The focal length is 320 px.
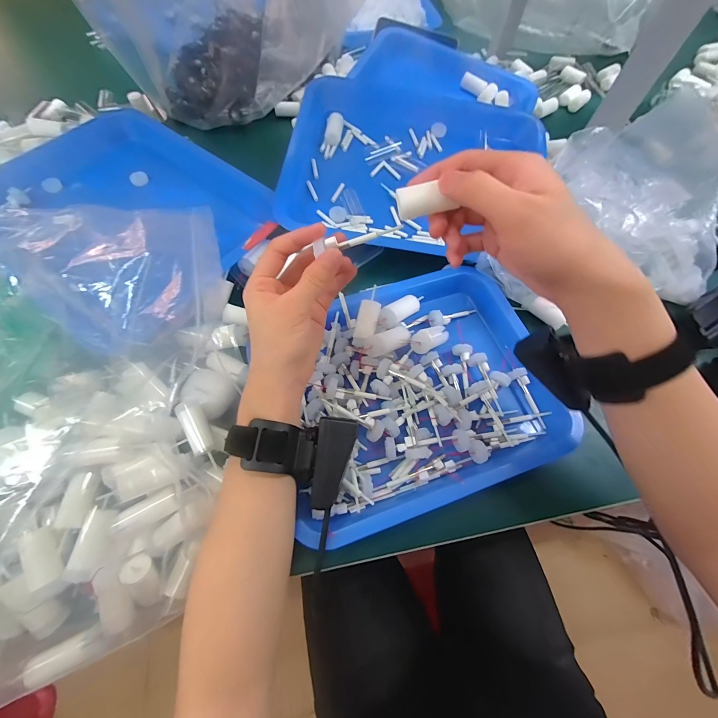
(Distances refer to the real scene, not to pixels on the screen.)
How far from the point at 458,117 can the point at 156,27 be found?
0.55m

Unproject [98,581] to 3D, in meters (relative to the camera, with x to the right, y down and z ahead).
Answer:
(-0.190, 0.162, 0.230)

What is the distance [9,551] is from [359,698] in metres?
0.38

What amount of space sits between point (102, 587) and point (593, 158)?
0.64 meters

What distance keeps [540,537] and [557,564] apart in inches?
2.95

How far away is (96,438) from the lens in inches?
10.03

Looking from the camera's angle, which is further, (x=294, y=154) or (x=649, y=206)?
(x=294, y=154)

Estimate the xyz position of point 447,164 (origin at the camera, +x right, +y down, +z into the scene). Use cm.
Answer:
(5.9, -13.0, 21.2)

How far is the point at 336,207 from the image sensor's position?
1.302 ft

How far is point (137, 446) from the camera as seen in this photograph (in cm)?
26.0

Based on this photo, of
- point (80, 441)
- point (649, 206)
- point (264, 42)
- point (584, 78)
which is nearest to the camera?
point (80, 441)

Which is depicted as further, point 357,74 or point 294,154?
point 357,74

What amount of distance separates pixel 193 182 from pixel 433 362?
402 mm

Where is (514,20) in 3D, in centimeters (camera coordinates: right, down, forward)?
(28.1, -61.1, 57.2)

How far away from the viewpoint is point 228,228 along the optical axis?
15.71 inches

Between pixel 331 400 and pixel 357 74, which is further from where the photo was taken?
pixel 357 74

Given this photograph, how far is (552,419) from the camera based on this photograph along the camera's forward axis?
1.021 ft

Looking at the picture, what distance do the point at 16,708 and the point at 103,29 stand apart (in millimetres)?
1258

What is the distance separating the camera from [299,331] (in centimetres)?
23.5

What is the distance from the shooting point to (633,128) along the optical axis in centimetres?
37.6

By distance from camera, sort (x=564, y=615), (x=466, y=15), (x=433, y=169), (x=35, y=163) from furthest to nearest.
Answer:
(x=564, y=615)
(x=466, y=15)
(x=35, y=163)
(x=433, y=169)

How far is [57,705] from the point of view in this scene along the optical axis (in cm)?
73.0

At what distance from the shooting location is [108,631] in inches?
9.26
